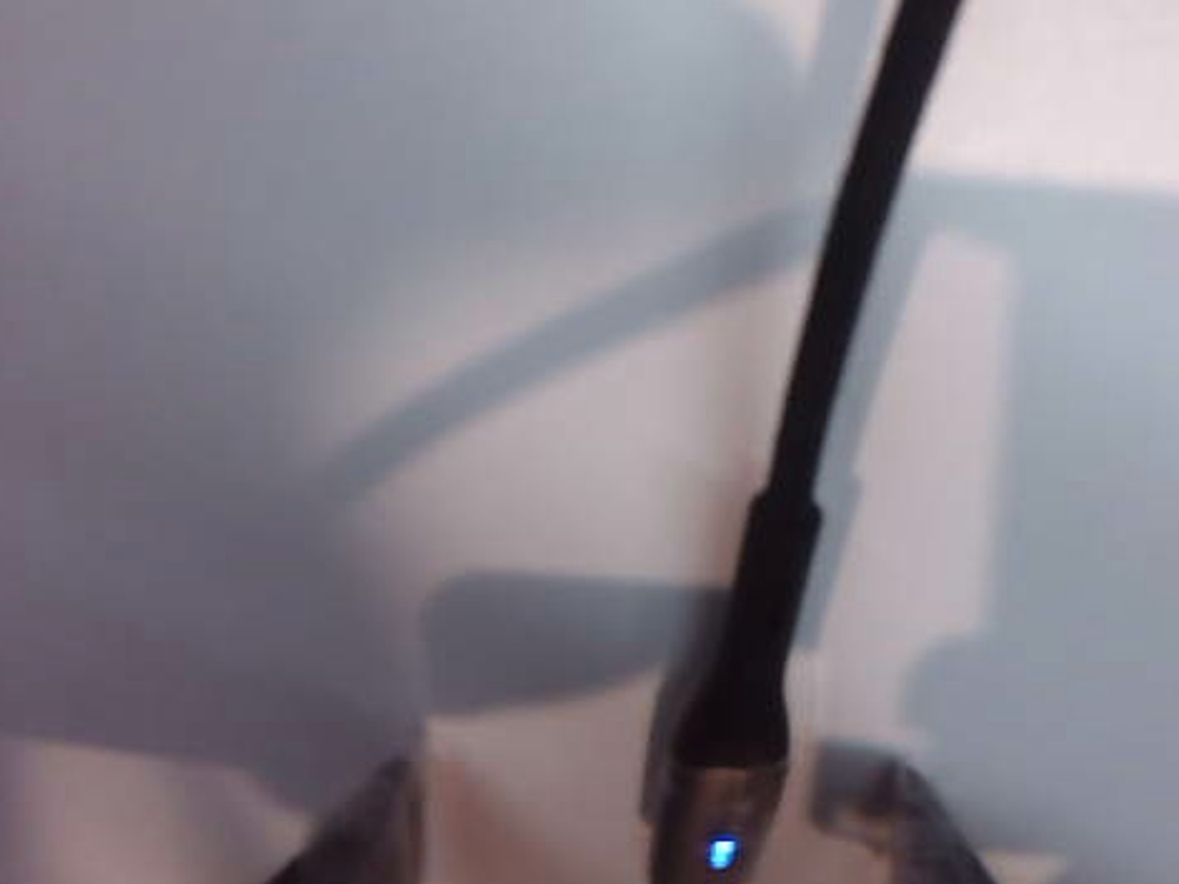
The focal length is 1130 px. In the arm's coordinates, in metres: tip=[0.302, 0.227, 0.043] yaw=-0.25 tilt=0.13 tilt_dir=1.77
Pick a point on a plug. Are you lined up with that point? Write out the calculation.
Plug: at (727, 795)
Going straight down, the gripper lands at: (658, 756)
Gap right in the image ≈ 0.006 m
Gap up in the image ≈ -0.003 m
Image right, in the arm's axes = (cos(yaw), sin(yaw)) = (cos(-0.25), sin(-0.25)) = (0.969, -0.247)
Image up, in the arm's axes = (-sin(yaw), cos(yaw)) = (0.247, 0.969)
Move = gap right × image right + gap up × image up = 0.006 × (0.969, -0.247) + (-0.003) × (0.247, 0.969) = (0.005, -0.004) m
Goal = tip + move = (0.302, 0.227) + (0.005, -0.004) = (0.307, 0.223) m
Distance to move = √(0.005² + (-0.004)²) = 0.006 m
Lined up (within 0.02 m)? 0.006 < 0.02, so yes
